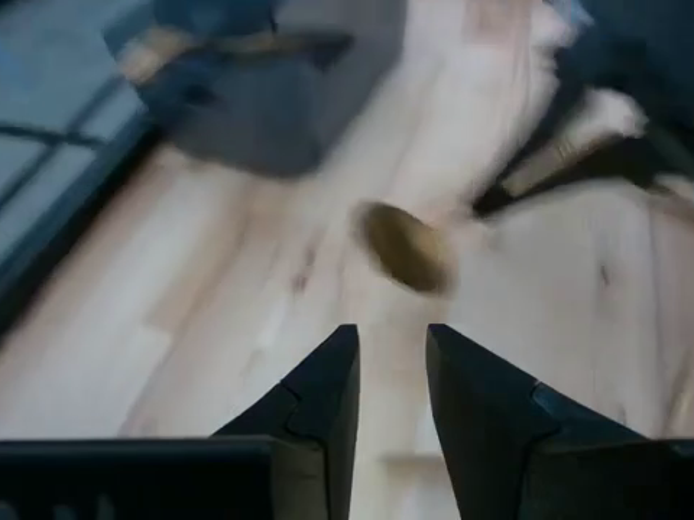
depth of point (x=339, y=123)
Report lengths in cm.
30.8 cm.
If I'm looking through this camera, how far away is point (x=263, y=243) in cm?
27.3 cm.
What depth would a depth sensor at the camera report for point (x=152, y=425) in cm?
21.4 cm.
What distance is there between point (x=195, y=278) and point (x=434, y=491) in cm?
16.5 cm.
How far back from the lens is point (x=434, y=491) in cm?
18.5 cm.
